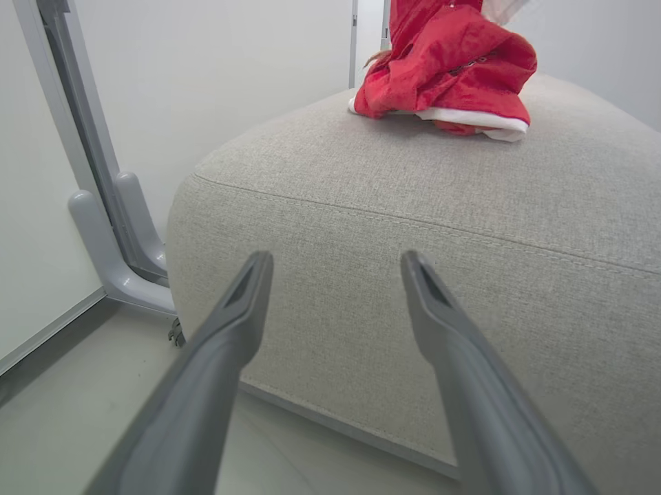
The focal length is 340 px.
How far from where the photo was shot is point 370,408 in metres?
0.302

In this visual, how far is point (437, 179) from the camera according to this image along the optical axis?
0.252m

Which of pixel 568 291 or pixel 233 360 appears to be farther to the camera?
pixel 568 291

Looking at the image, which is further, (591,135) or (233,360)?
(591,135)

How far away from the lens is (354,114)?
1.246 ft

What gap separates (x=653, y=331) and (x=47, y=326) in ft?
2.236

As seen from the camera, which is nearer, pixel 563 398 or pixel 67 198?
pixel 563 398

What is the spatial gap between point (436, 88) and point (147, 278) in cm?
57.7

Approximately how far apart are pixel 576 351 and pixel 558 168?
5.50 inches

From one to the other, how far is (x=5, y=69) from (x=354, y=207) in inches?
17.77

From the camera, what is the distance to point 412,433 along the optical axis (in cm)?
29.6

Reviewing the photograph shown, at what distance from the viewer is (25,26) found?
0.384 meters

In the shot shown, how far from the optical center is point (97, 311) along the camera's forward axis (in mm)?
622

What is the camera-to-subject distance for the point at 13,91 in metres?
0.391

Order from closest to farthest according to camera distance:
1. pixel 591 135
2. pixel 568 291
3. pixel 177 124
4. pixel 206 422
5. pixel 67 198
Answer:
pixel 206 422, pixel 568 291, pixel 591 135, pixel 67 198, pixel 177 124

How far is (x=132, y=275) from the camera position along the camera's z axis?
58.6 centimetres

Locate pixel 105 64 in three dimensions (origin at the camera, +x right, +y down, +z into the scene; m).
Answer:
(-0.328, -0.267, 0.483)

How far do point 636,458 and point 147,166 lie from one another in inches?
28.21

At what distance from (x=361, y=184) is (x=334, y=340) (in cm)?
12.9

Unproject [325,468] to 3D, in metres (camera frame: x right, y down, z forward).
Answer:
(-0.006, 0.267, 0.409)

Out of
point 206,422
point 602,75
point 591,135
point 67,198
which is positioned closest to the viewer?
point 206,422

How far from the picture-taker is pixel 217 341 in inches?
3.03

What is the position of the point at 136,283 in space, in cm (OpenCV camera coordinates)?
(-32.6, 6.1, 58.0)
